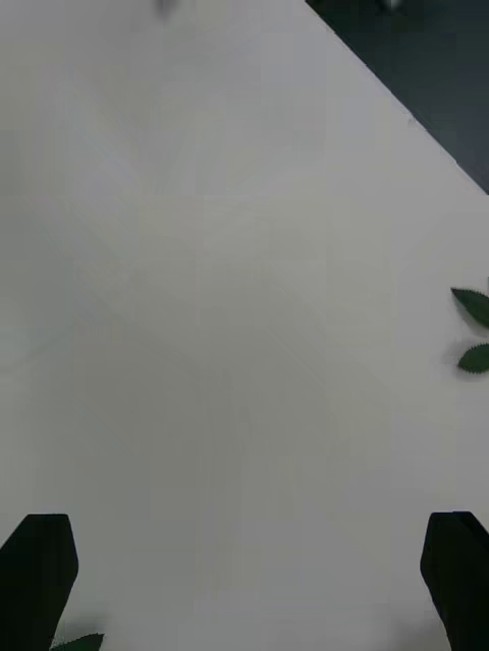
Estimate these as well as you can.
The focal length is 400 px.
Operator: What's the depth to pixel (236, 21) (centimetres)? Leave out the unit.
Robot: 48.8
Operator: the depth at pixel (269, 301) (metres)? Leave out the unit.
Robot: 0.399
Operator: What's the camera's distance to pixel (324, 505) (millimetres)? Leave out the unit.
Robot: 354
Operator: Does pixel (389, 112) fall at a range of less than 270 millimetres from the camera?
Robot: No.
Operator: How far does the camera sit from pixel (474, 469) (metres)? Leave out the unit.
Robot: 0.363
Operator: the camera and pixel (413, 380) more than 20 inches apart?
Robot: No.
